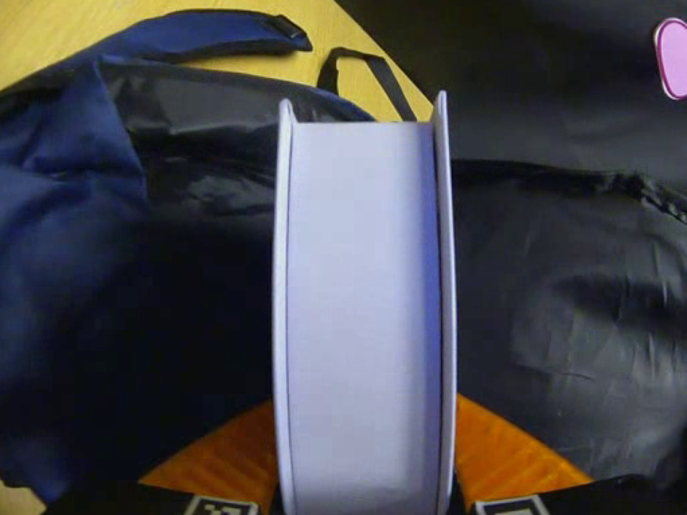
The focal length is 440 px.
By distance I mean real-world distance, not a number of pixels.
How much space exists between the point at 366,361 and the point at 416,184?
4.9 centimetres

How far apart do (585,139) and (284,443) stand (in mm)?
655

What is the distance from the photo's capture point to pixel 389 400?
95 mm

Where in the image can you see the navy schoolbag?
(53,252)

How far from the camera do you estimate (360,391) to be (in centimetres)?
9.6

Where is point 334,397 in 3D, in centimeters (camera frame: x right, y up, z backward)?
(-0.3, -3.8, -9.6)

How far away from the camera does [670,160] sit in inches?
21.66

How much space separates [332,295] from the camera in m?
0.099

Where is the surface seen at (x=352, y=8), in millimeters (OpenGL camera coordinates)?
(6, 324, -413)

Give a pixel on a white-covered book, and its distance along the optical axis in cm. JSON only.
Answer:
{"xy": [359, 265], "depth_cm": 10.0}

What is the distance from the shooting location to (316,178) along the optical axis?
10.2 cm

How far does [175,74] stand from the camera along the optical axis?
0.164 meters

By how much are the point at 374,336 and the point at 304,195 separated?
4.2 cm

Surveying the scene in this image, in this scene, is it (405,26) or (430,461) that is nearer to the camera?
(430,461)

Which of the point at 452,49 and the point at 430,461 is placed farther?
the point at 452,49

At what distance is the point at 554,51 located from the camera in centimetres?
41.6

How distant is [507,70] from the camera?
46.8 cm

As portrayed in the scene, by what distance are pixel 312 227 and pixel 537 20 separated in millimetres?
463

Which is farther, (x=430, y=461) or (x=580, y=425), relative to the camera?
(x=580, y=425)
